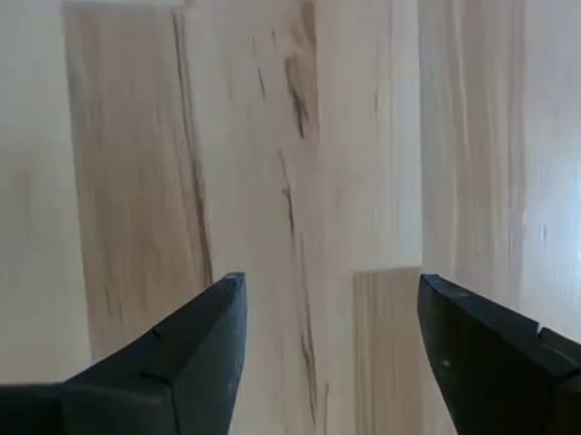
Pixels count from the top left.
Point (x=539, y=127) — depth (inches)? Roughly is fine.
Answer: ~8 in
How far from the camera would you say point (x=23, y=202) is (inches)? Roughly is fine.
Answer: ~6 in
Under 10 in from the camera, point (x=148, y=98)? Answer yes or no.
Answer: yes
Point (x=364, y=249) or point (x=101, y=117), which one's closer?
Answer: point (x=101, y=117)
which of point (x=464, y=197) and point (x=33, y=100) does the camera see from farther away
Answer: point (x=464, y=197)
